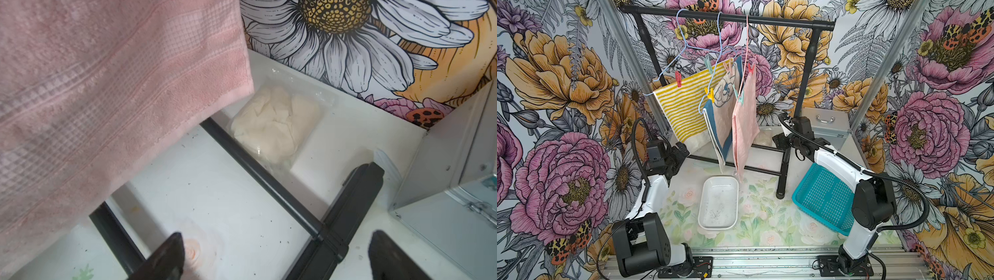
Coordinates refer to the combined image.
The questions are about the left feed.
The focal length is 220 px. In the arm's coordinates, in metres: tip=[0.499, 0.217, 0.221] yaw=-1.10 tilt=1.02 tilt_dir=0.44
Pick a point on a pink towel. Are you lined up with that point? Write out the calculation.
Pink towel: at (84, 43)
Going straight down, the gripper lands at: (266, 254)
Gap right in the image ≈ -0.113 m
Gap up in the image ≈ 0.090 m
Image right, in the arm's axes = (cos(yaw), sin(yaw)) = (cos(-1.10), sin(-1.10)) = (0.454, -0.891)
Image up, in the arm's axes = (-sin(yaw), cos(yaw)) = (0.891, 0.454)
Move = gap right × image right + gap up × image up = -0.113 × (0.454, -0.891) + 0.090 × (0.891, 0.454) = (0.029, 0.142) m
Goal = tip + move = (0.499, 0.217) + (0.029, 0.142) = (0.528, 0.359) m
Length of the move = √(0.029² + 0.142²) = 0.145 m
Lined up (within 0.02 m)? 0.145 ≥ 0.02, so no
